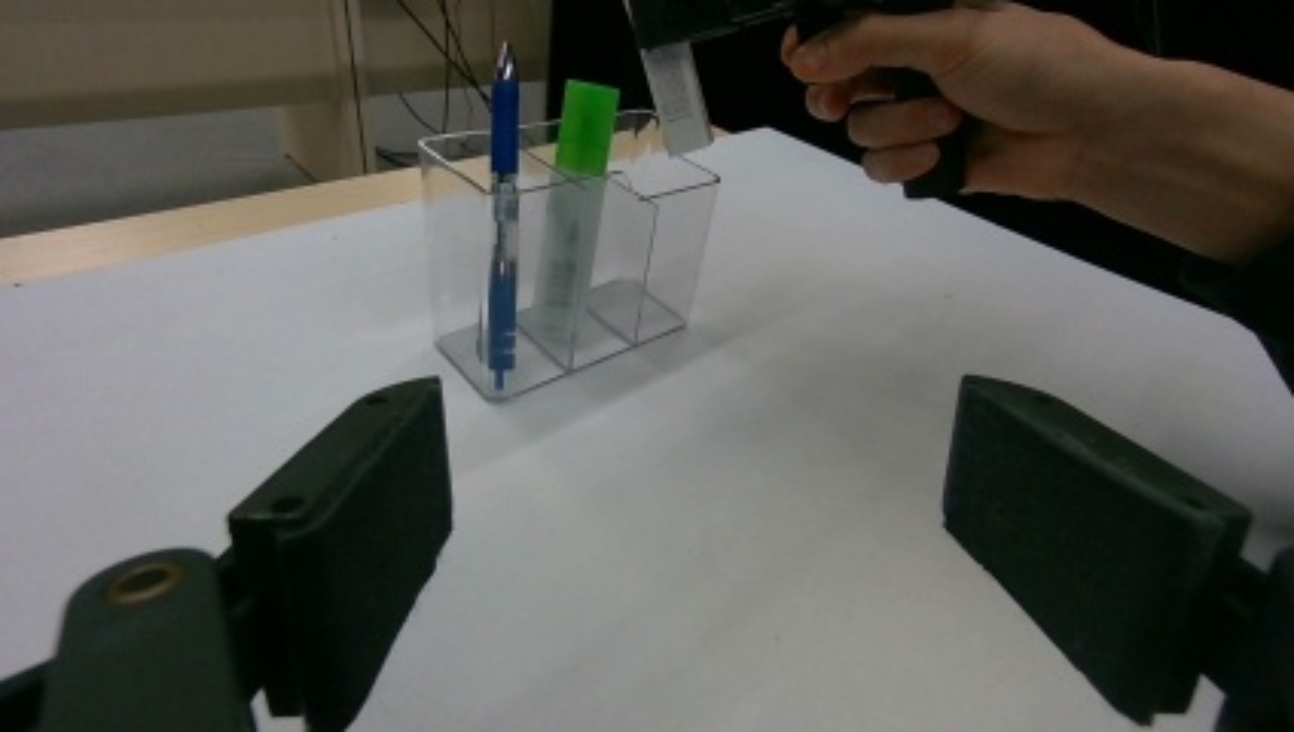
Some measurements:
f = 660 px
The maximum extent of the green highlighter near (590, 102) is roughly 4.6 in.
